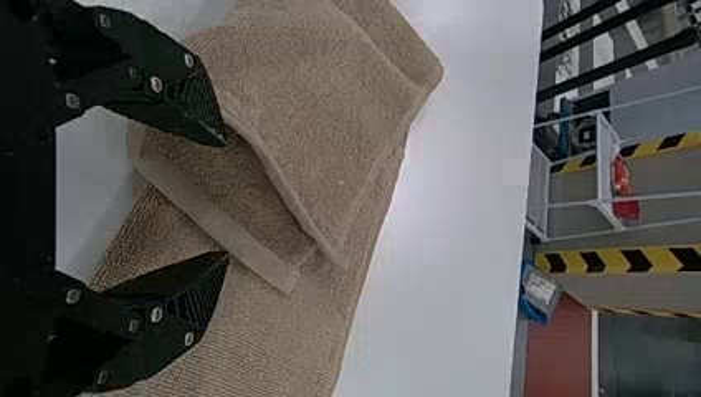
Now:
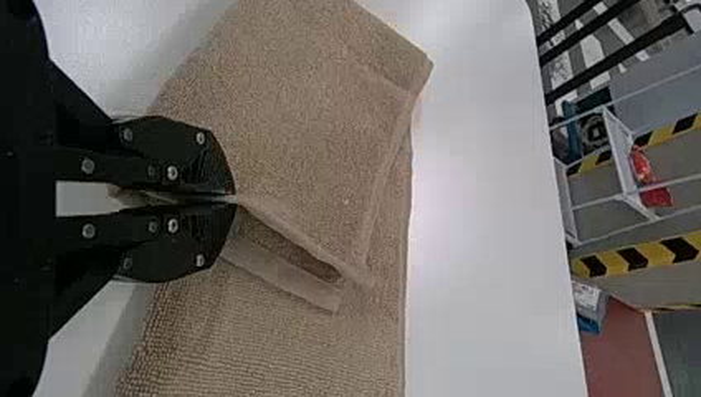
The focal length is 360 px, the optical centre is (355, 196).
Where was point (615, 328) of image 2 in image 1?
[562, 322]
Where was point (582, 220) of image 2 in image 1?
[554, 218]
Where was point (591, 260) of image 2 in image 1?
[554, 257]
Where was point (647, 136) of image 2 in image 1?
[633, 148]
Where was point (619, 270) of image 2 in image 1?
[577, 270]
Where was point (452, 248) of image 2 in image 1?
[405, 247]
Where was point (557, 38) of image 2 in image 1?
[572, 31]
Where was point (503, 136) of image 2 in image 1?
[484, 136]
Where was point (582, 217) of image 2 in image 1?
[555, 215]
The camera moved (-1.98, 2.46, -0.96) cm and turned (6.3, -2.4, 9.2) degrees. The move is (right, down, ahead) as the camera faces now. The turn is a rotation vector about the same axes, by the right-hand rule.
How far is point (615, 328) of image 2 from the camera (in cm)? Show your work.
In image 1: (562, 322)
Lens distortion: small
Corrected for the turn = (562, 322) rotated by (-6.3, 2.4, -9.2) degrees = (614, 333)
Disparity in y = 333 - 328 = 5 px, too small to triangulate
Estimated depth ~ 209.0 cm
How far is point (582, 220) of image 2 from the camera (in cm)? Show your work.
In image 1: (554, 218)
Lens distortion: small
Corrected for the turn = (554, 218) rotated by (-6.3, 2.4, -9.2) degrees = (580, 224)
Disparity in y = 224 - 220 = 4 px, too small to triangulate
Estimated depth ~ 210.3 cm
